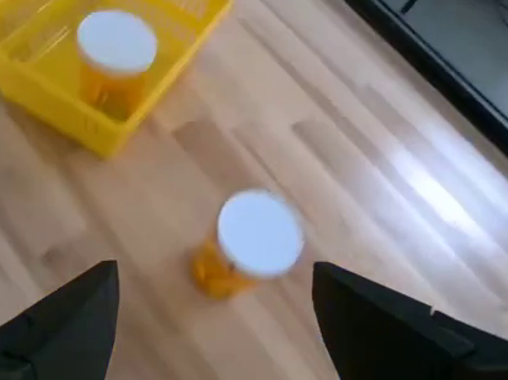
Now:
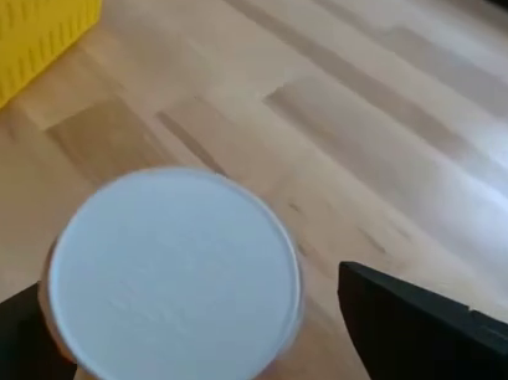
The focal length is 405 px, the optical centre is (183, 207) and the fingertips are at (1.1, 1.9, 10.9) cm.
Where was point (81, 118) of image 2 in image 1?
[190, 126]
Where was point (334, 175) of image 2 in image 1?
[325, 179]
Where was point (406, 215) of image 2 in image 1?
[360, 207]
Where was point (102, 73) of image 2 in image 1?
[197, 96]
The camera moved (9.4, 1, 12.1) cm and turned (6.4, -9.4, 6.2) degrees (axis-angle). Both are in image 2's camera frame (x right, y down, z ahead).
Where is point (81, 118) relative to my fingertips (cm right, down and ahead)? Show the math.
Same point in image 1: (190, 126)
Lens distortion: small
With the camera's turn undone = (190, 126) rotated by (-6.4, 9.4, -6.2) degrees = (250, 167)
Shift in x = 250 - 81 = 169 px
Pixels from centre = 250 - 183 = 67 px
Depth = (focal length * move right - pixels from centre * move ahead) / shift = (405 * 9.4 - 67 * 12.1) / 169 = (3807 - 810.7) / 169 = 2996.3 / 169 = 17.7 cm
Right of the camera = (x - centre x) * depth / focal length = (81 - 183) * 17.7 / 405 = -4.5 cm
Down from the camera = (y - centre y) * depth / focal length = (118 - 207) * 17.7 / 405 = -3.9 cm
Offset = (right, down, depth) - fingertips = (-4.5, -3.9, 17.7) - (1.1, 1.9, 10.9) = (-5.6, -5.8, 6.8) cm
Would the fingertips close on that exact spot? no
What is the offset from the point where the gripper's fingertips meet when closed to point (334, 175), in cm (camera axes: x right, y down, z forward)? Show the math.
Same point in image 1: (325, 179)
Lens distortion: small
With the camera's turn undone = (325, 179) rotated by (-6.4, 9.4, -6.2) degrees = (402, 204)
Shift in x = 402 - 334 = 68 px
Pixels from centre = 402 - 183 = 219 px
Depth = (focal length * move right - pixels from centre * move ahead) / shift = (405 * 9.4 - 219 * 12.1) / 68 = (3807 - 2649.9) / 68 = 1157.1 / 68 = 17.0 cm
Right of the camera = (x - centre x) * depth / focal length = (334 - 183) * 17.0 / 405 = 6.3 cm
Down from the camera = (y - centre y) * depth / focal length = (175 - 207) * 17.0 / 405 = -1.3 cm
Offset = (right, down, depth) - fingertips = (6.3, -1.3, 17.0) - (1.1, 1.9, 10.9) = (5.2, -3.2, 6.1) cm
Would the fingertips close on that exact spot? no
